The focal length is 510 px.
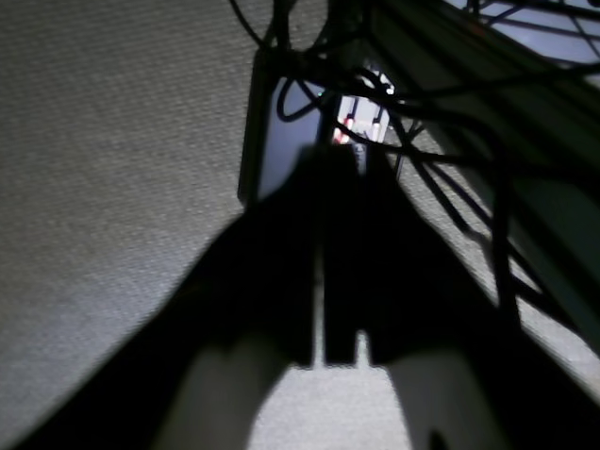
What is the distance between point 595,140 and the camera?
0.600 ft

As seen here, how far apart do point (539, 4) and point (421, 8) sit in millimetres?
226

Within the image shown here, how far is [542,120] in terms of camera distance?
0.21 m

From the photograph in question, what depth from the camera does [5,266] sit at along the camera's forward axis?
2.311 feet

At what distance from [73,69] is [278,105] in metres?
0.22

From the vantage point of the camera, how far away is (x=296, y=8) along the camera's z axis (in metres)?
0.54

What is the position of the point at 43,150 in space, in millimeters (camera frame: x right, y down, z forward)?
(-295, -86, 621)

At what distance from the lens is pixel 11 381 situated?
0.82m

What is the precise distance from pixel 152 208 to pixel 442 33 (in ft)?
1.50

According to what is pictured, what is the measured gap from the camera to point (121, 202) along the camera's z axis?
662 millimetres

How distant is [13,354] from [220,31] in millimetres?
567

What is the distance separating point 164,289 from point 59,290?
138mm

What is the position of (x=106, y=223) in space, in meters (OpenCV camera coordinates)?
(-0.245, -0.002, 0.678)

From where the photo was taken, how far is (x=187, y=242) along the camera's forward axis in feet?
2.30

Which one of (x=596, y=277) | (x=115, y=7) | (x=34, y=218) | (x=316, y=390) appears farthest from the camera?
(x=316, y=390)

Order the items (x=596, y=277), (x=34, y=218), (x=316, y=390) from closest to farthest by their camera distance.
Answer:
(x=596, y=277)
(x=34, y=218)
(x=316, y=390)

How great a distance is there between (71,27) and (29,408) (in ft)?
2.00

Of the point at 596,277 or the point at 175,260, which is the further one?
the point at 175,260

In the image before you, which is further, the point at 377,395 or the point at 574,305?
the point at 377,395

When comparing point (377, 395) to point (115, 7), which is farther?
point (377, 395)

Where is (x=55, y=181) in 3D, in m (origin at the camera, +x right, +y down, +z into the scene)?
(-0.292, -0.052, 0.642)

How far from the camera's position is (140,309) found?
75.6cm

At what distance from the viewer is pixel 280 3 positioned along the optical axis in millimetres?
533
